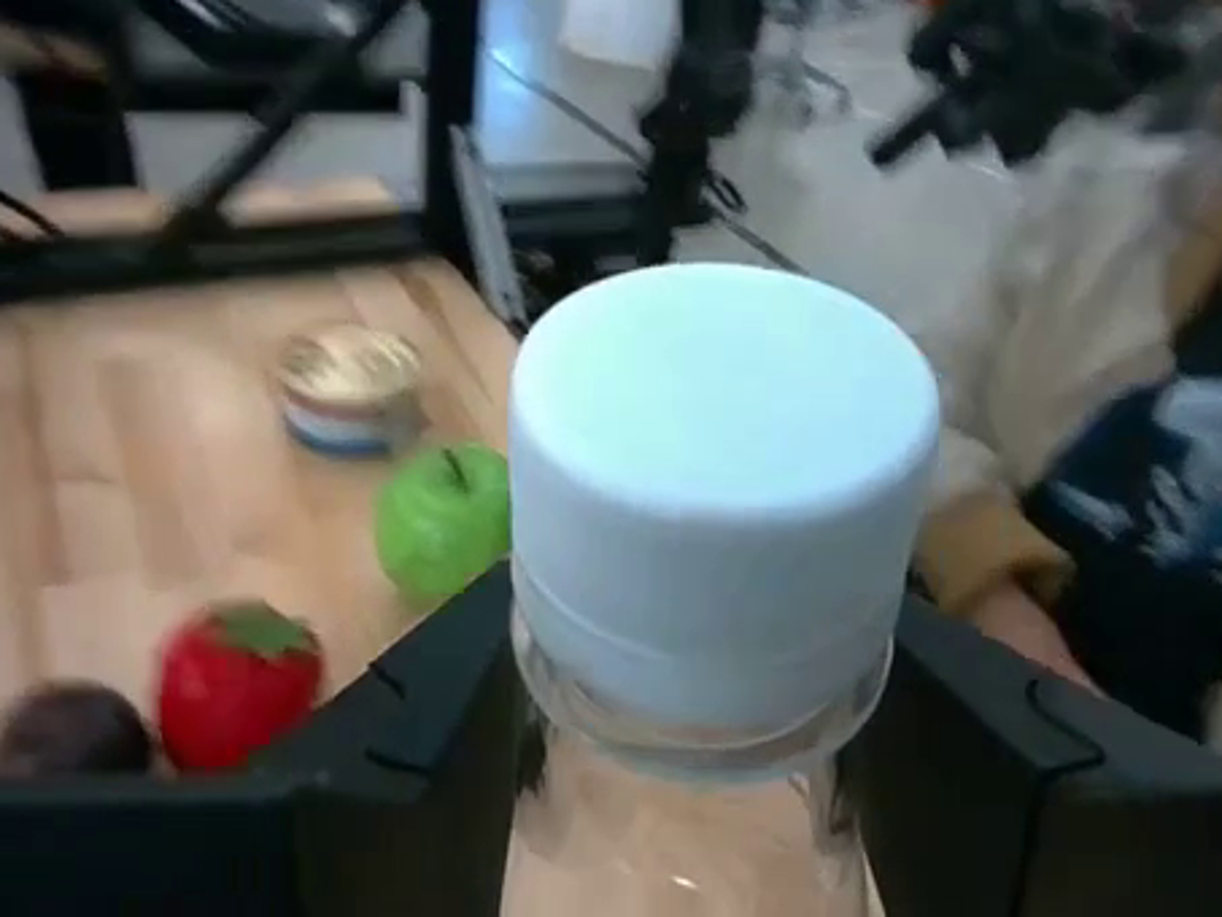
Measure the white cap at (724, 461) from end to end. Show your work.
Physical size ≈ 4.2 cm
Endpoints: (724, 265), (724, 726)
Size in pixels = 726 − 265 = 461 px
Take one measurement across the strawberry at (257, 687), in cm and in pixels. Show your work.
Physical size ≈ 5.8 cm
Endpoints: (157, 687), (319, 687)
Size in pixels = 319 − 157 = 162 px
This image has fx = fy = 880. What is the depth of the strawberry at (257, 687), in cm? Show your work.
Distance from the camera = focal length × physical size ÷ size in pixels = 880 × 5.8 ÷ 162 = 31.5 cm
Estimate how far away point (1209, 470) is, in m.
0.523
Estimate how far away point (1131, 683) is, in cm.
59.0
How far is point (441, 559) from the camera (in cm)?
39.2
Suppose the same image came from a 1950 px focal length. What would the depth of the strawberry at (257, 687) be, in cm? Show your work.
Distance from the camera = focal length × physical size ÷ size in pixels = 1950 × 5.8 ÷ 162 = 69.8 cm
